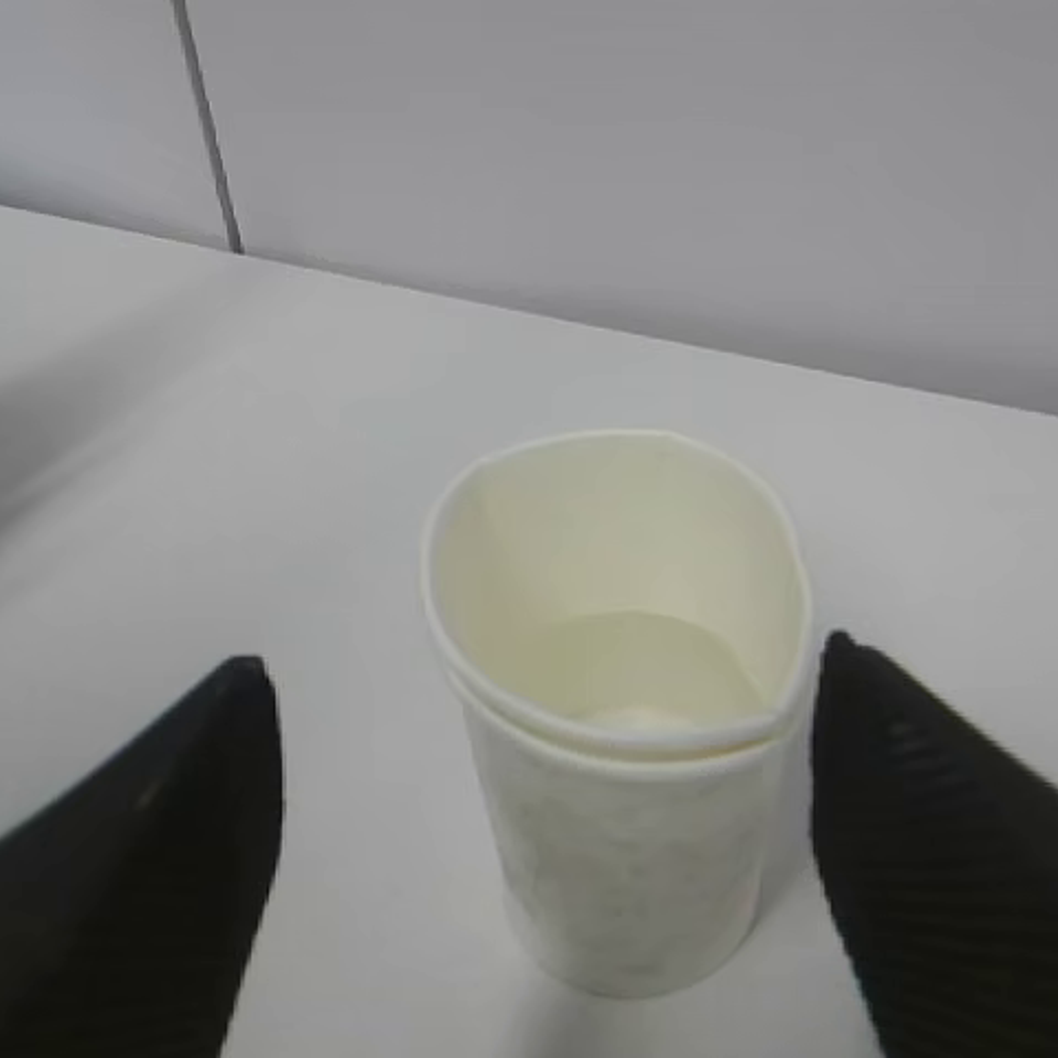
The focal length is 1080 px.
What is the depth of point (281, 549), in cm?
33.5
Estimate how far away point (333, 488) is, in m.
0.358
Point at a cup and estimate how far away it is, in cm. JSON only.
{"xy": [618, 594], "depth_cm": 22.6}
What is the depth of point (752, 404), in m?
0.376
